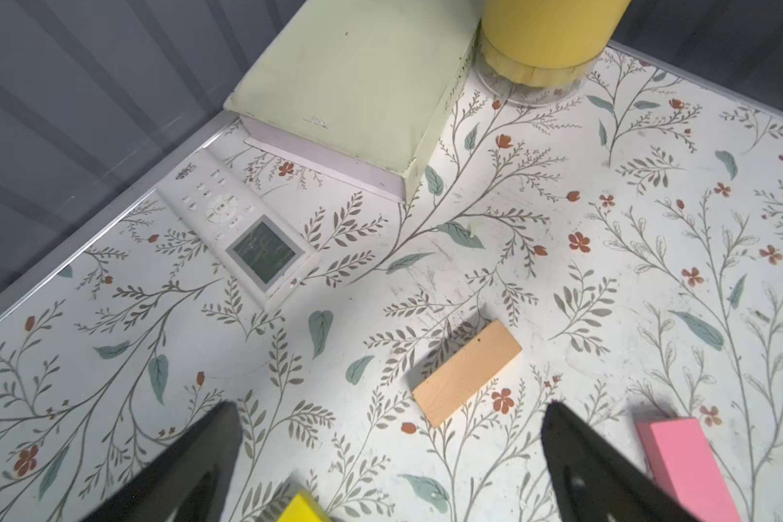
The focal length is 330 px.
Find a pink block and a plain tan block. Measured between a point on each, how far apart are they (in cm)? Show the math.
Pink block: at (687, 473), depth ~ 18.6 cm
Plain tan block: at (485, 355), depth ~ 21.8 cm
Difference in the image plane ~ 11.7 cm
Depth difference = 21.8 - 18.6 = 3.2 cm
Straight-line distance = sqrt(difference in the image plane**2 + depth difference**2) = sqrt(11.7**2 + 3.2**2) = 12.1 cm
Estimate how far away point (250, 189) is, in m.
0.285
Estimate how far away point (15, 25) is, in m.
0.221
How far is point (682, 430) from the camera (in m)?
0.193
